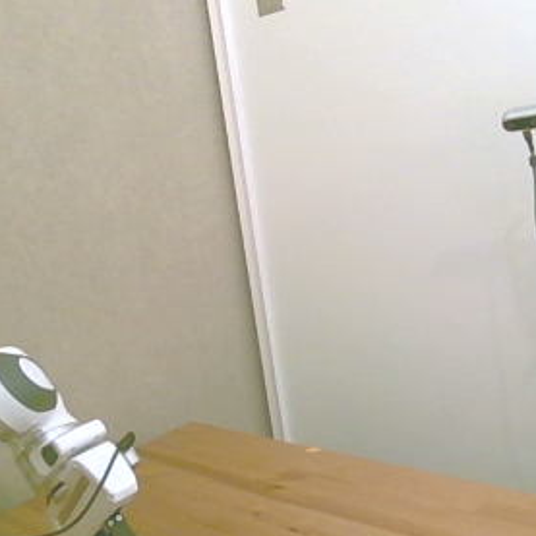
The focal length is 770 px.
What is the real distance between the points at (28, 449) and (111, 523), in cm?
13.2
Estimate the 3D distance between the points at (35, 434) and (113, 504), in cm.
13.4
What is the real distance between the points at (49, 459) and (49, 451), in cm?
1.0
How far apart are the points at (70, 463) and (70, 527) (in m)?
0.121
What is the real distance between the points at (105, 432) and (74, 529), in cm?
13.8
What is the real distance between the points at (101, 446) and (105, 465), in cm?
2.7
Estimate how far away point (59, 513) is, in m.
0.952
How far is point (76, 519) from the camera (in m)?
0.917
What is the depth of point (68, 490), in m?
0.905
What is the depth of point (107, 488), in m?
0.836
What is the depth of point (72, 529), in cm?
93.3
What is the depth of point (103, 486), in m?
0.838
